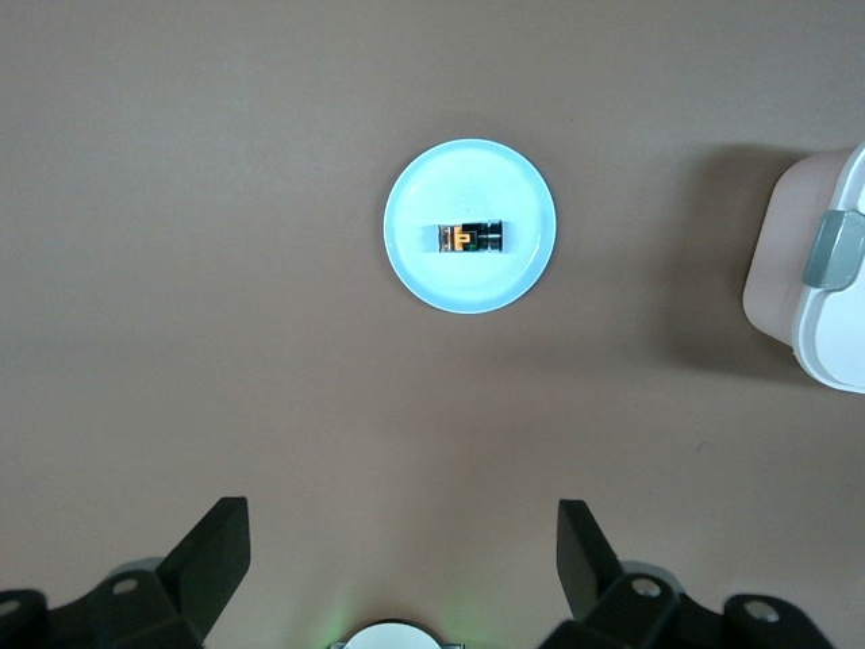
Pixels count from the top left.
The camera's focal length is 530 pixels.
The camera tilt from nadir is 13°.
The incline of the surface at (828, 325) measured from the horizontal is 1°.
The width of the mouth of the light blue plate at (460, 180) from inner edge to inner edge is 17.3 cm.
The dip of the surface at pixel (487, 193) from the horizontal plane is 3°.
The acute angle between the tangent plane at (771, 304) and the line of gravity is 10°.
